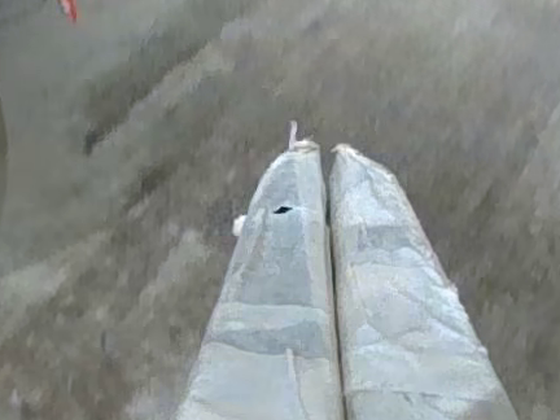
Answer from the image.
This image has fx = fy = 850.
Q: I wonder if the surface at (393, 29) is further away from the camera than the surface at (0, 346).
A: Yes.
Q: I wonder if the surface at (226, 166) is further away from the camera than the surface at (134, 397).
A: Yes.
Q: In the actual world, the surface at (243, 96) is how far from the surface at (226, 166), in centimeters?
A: Approximately 12.2 centimetres.
